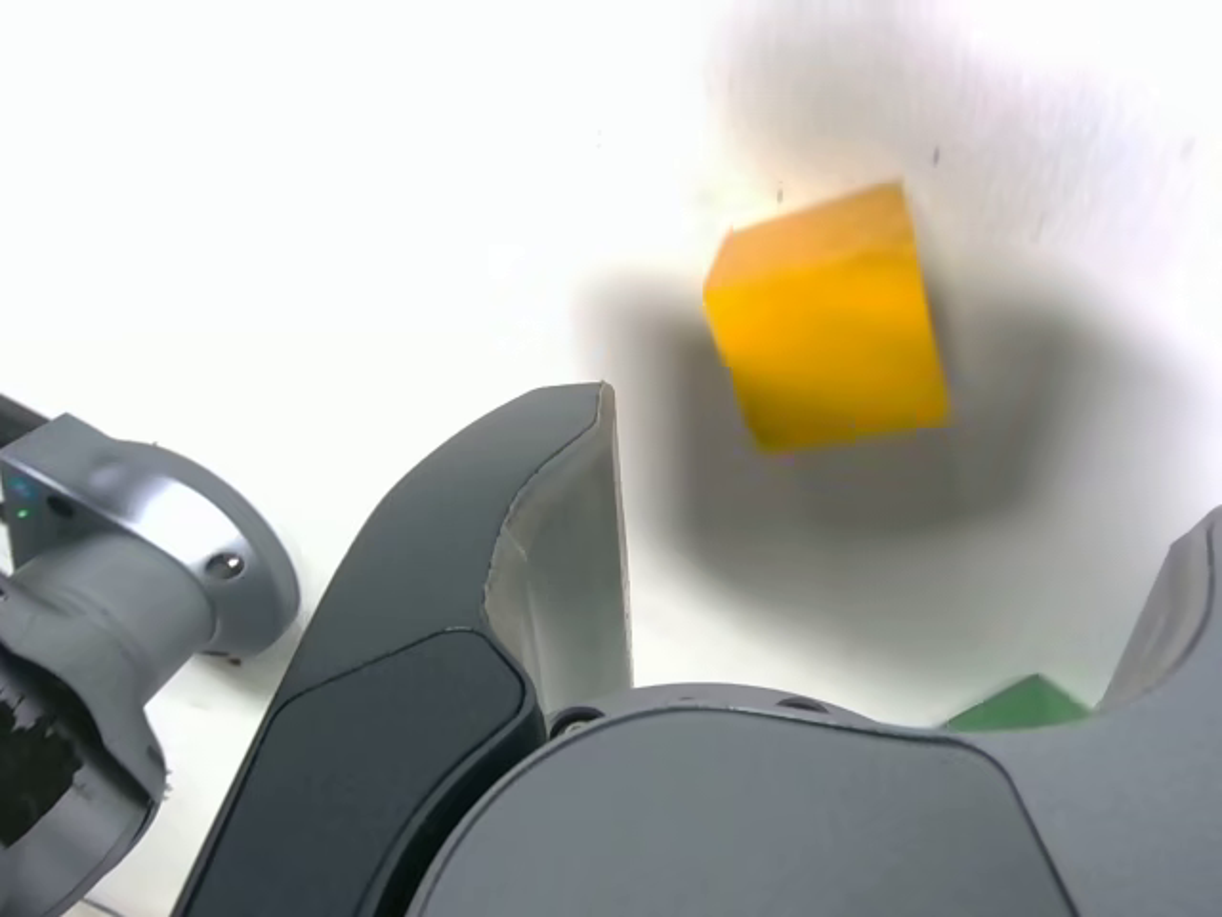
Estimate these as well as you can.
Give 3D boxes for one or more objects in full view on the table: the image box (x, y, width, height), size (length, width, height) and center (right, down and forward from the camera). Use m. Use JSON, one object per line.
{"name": "yellow cube", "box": [705, 183, 246, 268], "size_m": [0.041, 0.039, 0.041], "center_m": [0.048, -0.032, 0.163]}

